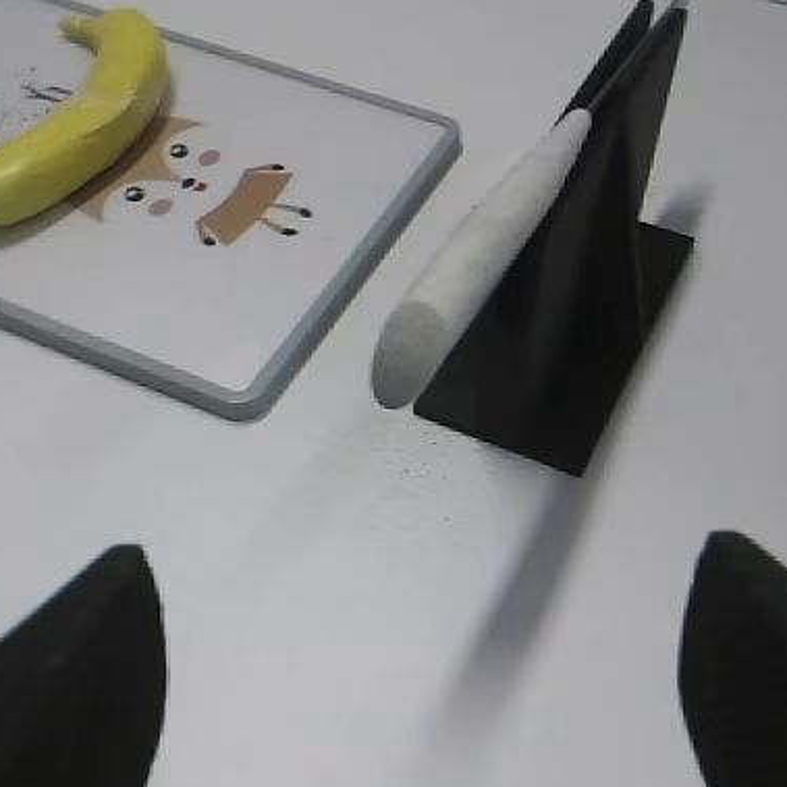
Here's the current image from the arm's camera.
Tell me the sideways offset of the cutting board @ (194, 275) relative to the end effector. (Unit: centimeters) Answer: left: 10.1cm
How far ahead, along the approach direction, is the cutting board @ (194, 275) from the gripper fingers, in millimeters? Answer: 350mm
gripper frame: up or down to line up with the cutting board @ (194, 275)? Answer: down
